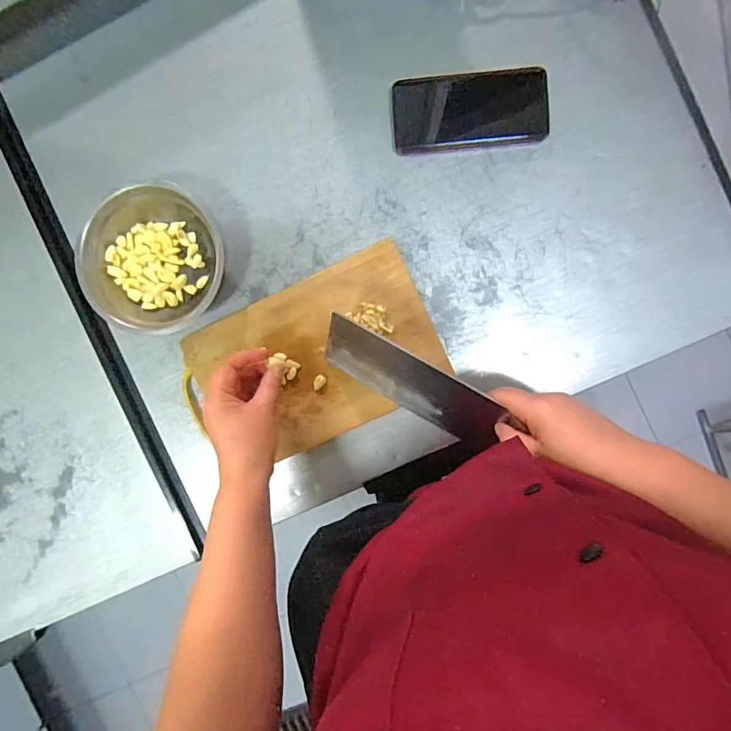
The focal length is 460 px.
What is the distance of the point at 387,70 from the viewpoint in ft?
1.753

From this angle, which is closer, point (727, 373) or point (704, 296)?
point (704, 296)

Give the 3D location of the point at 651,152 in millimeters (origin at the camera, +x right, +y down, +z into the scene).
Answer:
(319, -238, 513)

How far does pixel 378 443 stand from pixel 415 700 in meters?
0.352

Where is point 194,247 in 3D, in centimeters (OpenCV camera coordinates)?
(-20.2, -14.0, 54.5)

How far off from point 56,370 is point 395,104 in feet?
1.678

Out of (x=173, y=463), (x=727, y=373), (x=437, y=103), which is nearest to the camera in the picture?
(x=437, y=103)

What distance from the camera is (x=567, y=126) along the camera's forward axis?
1.690 feet

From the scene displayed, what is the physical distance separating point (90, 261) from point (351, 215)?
0.300 metres

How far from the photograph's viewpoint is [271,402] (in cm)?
44.7

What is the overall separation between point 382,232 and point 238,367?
226 mm

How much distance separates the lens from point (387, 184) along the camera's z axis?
53.1 cm

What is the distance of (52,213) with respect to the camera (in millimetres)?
565

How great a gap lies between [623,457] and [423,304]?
0.840 feet

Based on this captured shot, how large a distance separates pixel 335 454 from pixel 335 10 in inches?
20.44

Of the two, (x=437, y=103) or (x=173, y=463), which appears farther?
(x=173, y=463)

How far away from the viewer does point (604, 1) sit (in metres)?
0.503

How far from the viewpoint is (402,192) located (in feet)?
1.738

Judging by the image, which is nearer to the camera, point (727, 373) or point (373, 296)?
point (373, 296)

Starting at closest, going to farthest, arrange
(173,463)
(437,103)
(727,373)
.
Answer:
1. (437,103)
2. (173,463)
3. (727,373)

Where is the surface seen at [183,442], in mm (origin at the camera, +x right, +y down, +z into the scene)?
(-224, 95, 566)

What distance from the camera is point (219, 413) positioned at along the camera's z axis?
429mm

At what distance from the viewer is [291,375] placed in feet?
1.738
